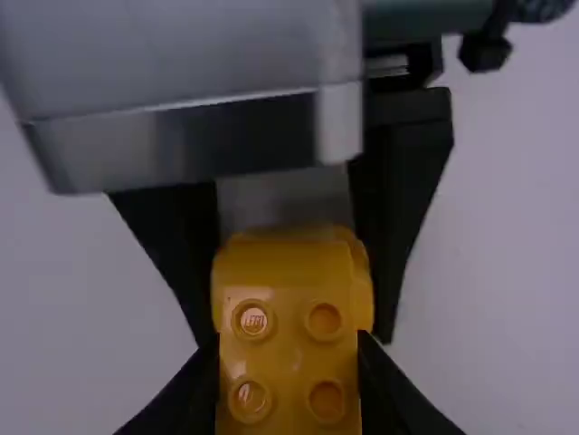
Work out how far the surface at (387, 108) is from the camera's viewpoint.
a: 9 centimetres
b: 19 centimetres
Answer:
a
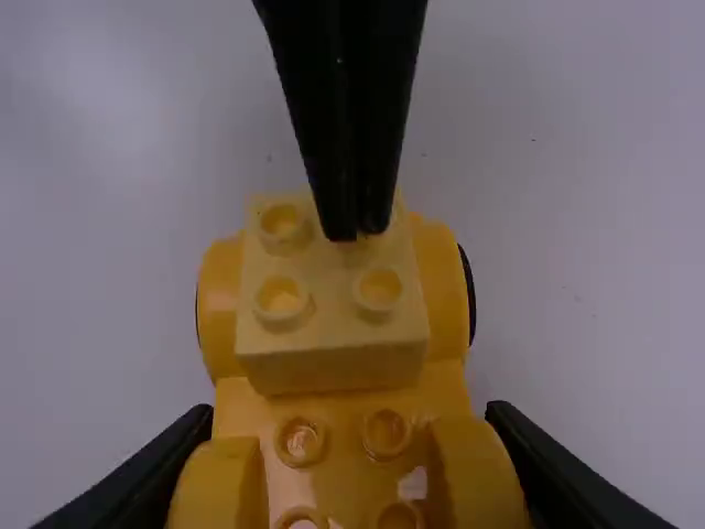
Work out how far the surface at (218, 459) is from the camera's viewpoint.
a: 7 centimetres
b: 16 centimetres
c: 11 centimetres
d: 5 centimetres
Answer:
a
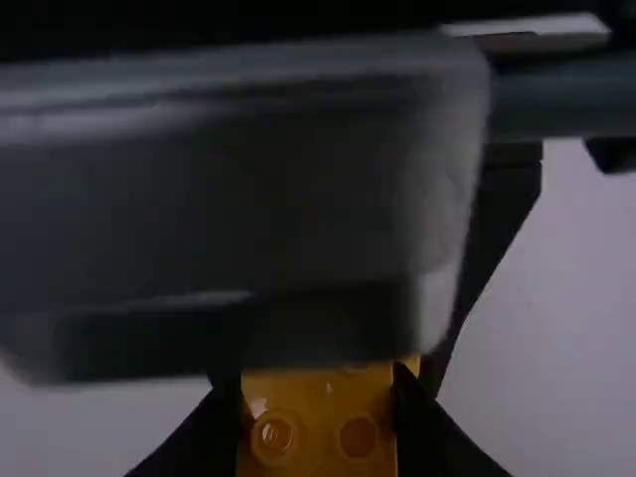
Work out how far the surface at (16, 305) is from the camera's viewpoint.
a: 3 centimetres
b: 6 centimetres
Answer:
a
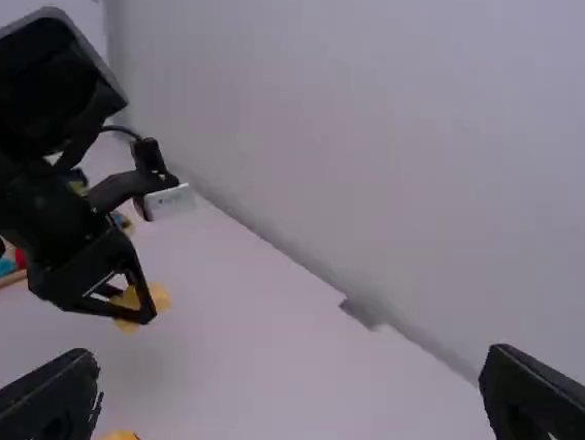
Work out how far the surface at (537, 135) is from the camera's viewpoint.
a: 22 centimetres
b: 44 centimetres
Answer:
b
